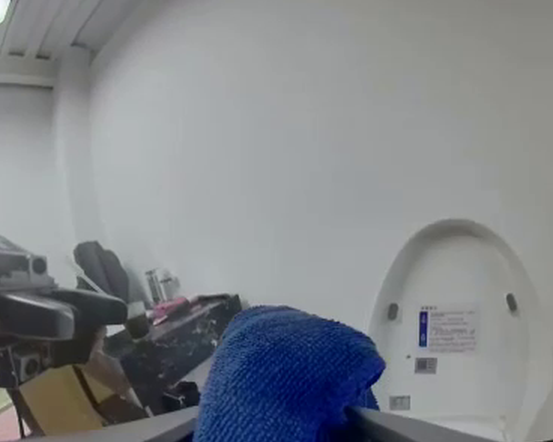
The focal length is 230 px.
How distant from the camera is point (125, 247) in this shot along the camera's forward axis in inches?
47.43

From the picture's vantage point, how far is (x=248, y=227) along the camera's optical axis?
87.0 cm

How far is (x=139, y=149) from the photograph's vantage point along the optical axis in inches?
43.49

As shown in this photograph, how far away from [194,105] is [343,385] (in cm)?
110.0

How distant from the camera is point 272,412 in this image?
0.184 feet

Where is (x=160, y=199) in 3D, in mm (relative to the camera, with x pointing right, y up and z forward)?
(-551, 122, 1047)

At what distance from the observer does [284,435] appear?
0.169ft

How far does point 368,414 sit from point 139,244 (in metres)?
1.335

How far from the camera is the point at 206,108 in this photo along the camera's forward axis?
919mm

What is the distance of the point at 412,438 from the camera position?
4.3cm

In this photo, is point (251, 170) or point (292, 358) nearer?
point (292, 358)

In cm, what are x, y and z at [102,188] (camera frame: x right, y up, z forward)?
(-108.2, 25.8, 128.0)

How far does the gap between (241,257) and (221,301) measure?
0.189m

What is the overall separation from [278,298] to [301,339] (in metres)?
0.792

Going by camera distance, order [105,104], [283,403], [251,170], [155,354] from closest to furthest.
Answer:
[283,403] < [155,354] < [251,170] < [105,104]

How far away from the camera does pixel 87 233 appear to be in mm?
1208

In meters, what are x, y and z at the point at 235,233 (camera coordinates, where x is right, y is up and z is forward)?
(-0.162, -0.047, 0.894)

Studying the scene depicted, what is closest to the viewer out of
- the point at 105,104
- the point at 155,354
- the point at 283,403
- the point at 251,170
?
the point at 283,403

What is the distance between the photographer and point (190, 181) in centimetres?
96.3

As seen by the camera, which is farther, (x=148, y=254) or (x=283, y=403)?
(x=148, y=254)

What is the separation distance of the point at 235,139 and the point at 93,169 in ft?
3.721

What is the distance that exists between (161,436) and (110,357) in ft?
2.008
